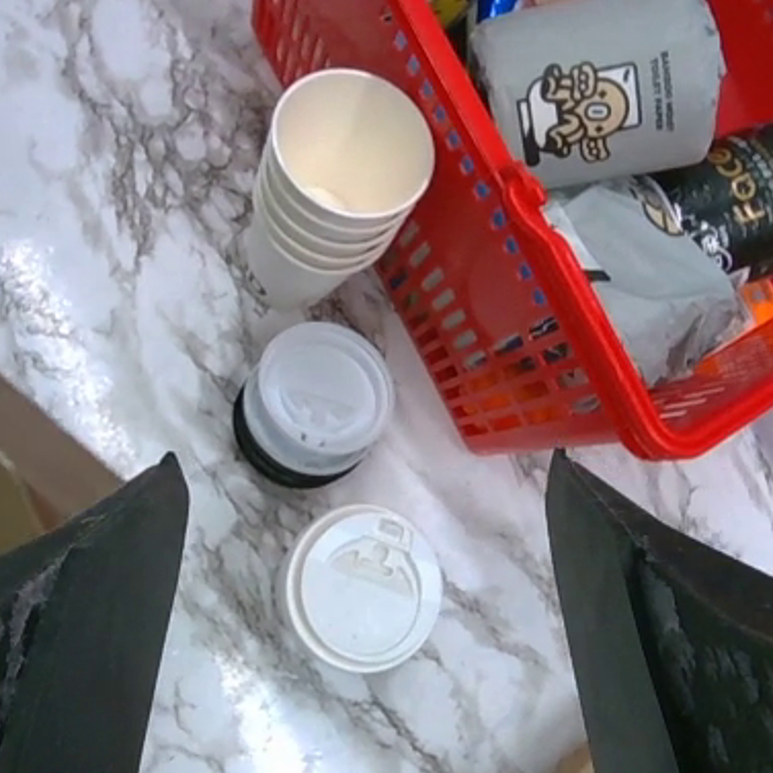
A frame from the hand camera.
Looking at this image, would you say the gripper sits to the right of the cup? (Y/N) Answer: Y
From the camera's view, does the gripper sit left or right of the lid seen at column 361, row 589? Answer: Right
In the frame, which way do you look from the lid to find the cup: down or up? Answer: Up
